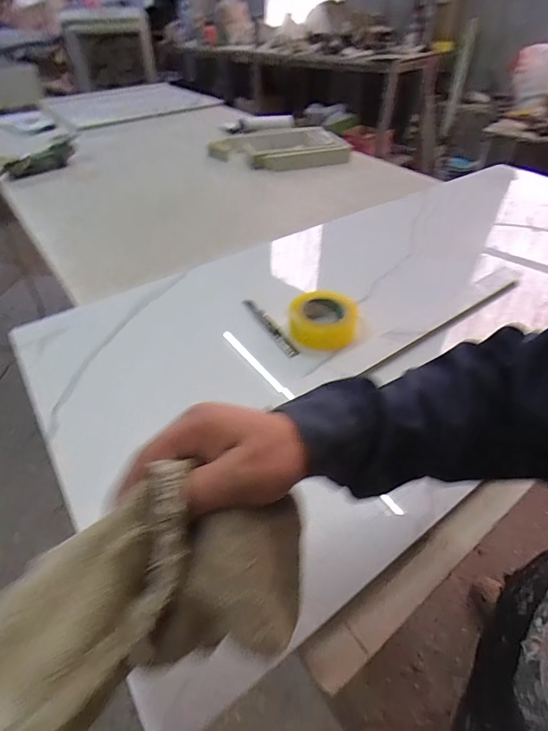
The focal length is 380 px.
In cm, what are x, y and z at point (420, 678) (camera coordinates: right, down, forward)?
(40.7, 87.1, 107.1)

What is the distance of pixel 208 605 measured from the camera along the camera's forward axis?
0.22 meters

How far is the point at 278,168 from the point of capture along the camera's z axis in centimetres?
137.1

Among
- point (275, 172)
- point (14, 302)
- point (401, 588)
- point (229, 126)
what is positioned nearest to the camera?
point (401, 588)

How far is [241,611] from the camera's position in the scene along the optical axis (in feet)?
0.73

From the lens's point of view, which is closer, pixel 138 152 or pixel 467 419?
pixel 467 419

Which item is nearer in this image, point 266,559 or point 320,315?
point 266,559

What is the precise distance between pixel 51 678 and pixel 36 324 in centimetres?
64.5

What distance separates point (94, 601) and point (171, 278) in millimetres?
699

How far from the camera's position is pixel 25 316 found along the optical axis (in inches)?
86.03

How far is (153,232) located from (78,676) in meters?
0.94

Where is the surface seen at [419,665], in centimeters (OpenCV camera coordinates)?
(41.1, 84.8, 108.8)

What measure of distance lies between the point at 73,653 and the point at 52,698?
0.058ft

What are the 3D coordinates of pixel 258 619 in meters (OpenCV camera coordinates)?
(-0.009, 0.150, 0.226)

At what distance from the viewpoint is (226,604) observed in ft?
0.72

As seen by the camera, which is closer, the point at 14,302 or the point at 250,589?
the point at 250,589

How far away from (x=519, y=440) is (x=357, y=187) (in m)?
1.35

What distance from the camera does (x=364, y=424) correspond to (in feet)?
0.91

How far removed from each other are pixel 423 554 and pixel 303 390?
0.29 m

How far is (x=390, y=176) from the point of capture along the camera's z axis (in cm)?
143.2

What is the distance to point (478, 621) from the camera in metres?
1.18

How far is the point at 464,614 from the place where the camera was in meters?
1.19

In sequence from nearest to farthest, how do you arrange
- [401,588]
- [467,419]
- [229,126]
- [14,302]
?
[467,419], [401,588], [229,126], [14,302]
